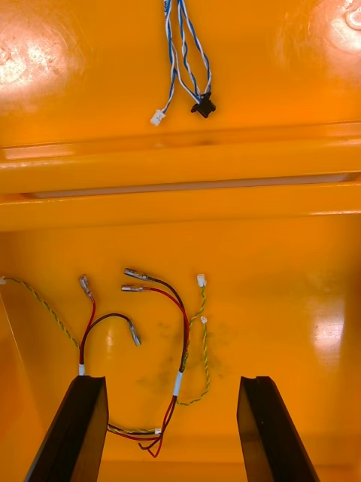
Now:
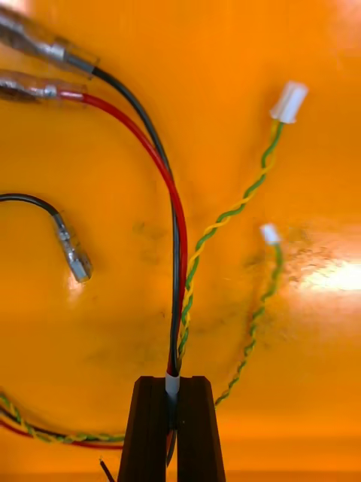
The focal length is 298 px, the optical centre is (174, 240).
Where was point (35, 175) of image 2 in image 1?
[123, 308]
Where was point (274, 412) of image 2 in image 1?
[232, 415]
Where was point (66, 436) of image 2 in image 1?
[124, 430]
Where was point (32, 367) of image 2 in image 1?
[111, 387]
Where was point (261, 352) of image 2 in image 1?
[217, 378]
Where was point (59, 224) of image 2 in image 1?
[130, 324]
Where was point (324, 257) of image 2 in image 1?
[234, 334]
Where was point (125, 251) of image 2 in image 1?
[154, 333]
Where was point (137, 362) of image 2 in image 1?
[160, 384]
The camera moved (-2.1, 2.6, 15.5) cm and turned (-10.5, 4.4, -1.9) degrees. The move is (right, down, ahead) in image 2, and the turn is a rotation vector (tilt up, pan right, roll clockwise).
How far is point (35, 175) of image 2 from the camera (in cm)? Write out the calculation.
In image 1: (123, 308)
Lens distortion: small
Corrected for the turn = (123, 308) rotated by (10.5, -4.4, 1.9) degrees = (99, 251)
Parallax in y = 251 - 175 = 76 px
Pixels from centre = 251 - 240 = 11 px
Depth = (focal length * move down - pixels from centre * move ahead) / parallax = (298 * 2.6 - 11 * 15.5) / 76 = (774.8 - 170.5) / 76 = 604.3 / 76 = 8.0 cm
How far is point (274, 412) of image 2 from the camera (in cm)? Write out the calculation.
In image 1: (232, 415)
Lens distortion: small
Corrected for the turn = (232, 415) rotated by (10.5, -4.4, 1.9) degrees = (200, 348)
Parallax in x = 200 - 274 = -74 px
Pixels from centre = 200 - 174 = 26 px
Depth = (focal length * move right - pixels from centre * move ahead) / parallax = (298 * (-2.1) - 26 * 15.5) / (-74) = (-625.8 - 403) / (-74) = -1028.8 / (-74) = 13.9 cm
